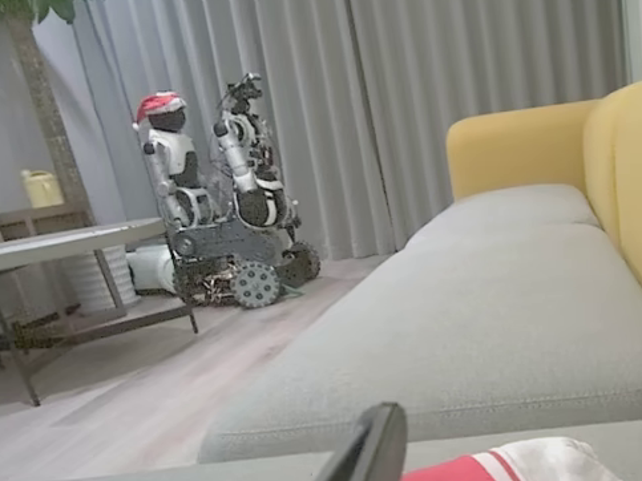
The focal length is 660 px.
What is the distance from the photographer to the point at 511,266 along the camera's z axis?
1.131m

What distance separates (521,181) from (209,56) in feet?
6.648

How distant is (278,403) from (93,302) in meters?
3.022

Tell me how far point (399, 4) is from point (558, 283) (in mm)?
3080

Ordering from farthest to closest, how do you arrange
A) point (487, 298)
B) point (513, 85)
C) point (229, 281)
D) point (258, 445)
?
1. point (513, 85)
2. point (229, 281)
3. point (487, 298)
4. point (258, 445)

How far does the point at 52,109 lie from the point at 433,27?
187.7 centimetres

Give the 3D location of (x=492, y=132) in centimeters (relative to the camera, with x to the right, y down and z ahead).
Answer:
(72.4, -47.7, 287.1)

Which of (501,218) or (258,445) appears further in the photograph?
(501,218)

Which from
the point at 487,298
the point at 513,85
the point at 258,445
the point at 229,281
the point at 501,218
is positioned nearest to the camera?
the point at 258,445

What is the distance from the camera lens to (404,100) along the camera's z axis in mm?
3822

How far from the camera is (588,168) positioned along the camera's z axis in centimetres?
231.3

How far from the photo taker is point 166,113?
3915mm

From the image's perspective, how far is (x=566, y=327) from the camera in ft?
2.450

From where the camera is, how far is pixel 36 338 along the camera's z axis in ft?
9.406

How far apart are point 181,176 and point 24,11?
3.033 feet

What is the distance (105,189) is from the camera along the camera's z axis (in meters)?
4.237

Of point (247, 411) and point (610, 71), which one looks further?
point (610, 71)

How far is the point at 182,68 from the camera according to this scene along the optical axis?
4.174 meters

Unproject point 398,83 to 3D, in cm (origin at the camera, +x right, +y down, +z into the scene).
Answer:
(43.1, -85.2, 382.1)

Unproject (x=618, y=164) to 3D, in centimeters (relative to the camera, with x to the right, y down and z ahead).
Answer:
(68.0, -19.6, 147.3)

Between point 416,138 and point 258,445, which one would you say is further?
point 416,138

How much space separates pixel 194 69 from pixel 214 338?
6.425ft

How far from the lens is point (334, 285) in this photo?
334.1 cm
